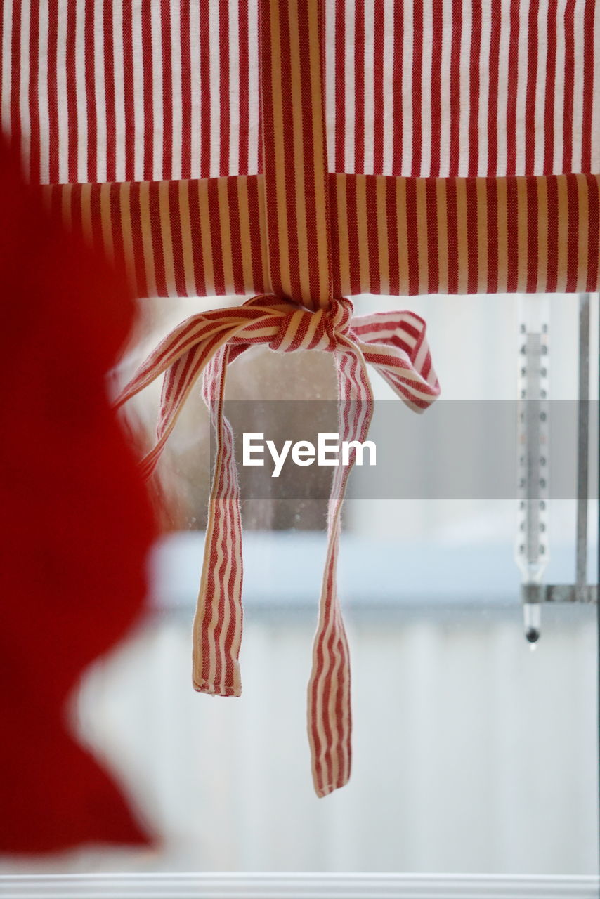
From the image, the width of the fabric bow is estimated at 0.165 m.
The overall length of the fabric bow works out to 0.282 m.
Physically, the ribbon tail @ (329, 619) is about 0.258 m in length.
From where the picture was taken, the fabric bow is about 0.726 m away.
